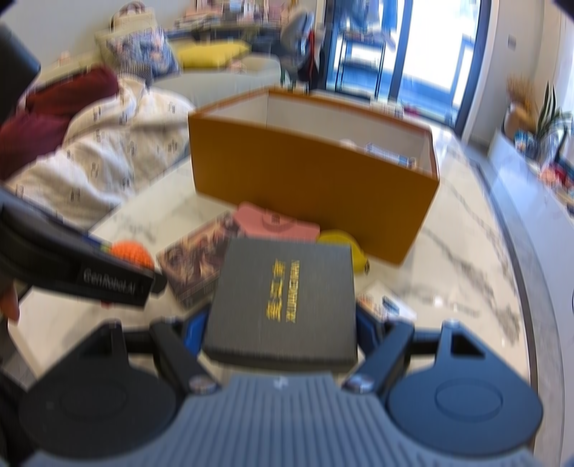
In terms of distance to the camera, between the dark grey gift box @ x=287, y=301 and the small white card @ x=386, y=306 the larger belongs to the small white card.
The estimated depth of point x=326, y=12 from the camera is 200.3 cm.
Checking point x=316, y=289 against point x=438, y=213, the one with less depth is point x=316, y=289.
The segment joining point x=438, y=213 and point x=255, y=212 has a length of 28.8 cm.
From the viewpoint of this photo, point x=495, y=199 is 132.9 cm away.
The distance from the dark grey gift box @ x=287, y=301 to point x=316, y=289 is 1.5 cm.
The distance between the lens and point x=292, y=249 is 13.6 cm.
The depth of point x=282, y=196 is 30.2 cm.
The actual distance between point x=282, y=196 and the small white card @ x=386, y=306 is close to 16.2 cm.
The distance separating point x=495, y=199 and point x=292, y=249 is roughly 184.7 cm.
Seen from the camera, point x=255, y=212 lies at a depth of 31.0 cm.
